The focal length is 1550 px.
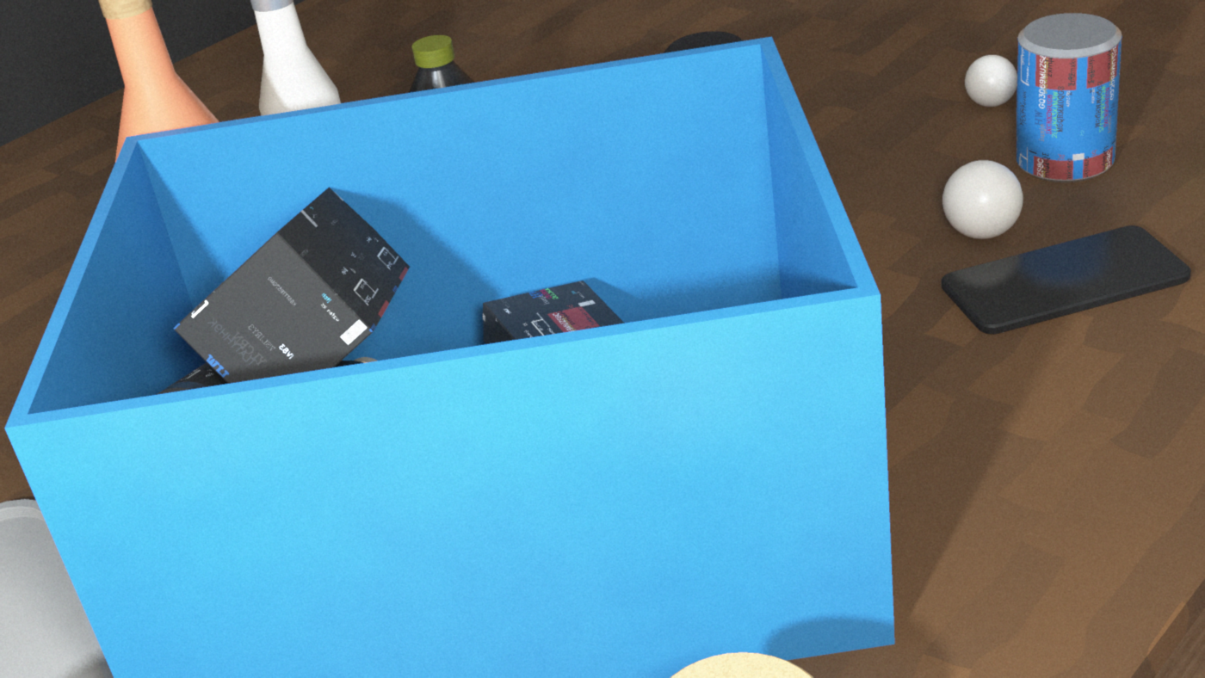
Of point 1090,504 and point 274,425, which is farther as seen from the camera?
point 1090,504

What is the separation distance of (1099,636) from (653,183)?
0.385 meters

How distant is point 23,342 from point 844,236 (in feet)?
2.386

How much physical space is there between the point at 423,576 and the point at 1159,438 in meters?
0.454

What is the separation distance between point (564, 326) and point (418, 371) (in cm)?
25.6

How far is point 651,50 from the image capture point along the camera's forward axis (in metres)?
1.499

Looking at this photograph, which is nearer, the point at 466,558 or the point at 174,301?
the point at 466,558

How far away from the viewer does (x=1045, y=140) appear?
117.2cm

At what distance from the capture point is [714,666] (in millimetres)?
692

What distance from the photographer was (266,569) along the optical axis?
29.93 inches

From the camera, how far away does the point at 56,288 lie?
1.265 meters

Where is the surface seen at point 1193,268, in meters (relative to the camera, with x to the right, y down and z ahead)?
(0.407, -0.048, 1.070)

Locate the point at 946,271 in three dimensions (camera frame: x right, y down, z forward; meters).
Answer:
(0.245, -0.048, 1.109)

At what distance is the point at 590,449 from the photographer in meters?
0.734

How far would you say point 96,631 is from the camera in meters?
0.775

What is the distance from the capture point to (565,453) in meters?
0.734

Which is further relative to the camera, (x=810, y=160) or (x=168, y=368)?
(x=168, y=368)
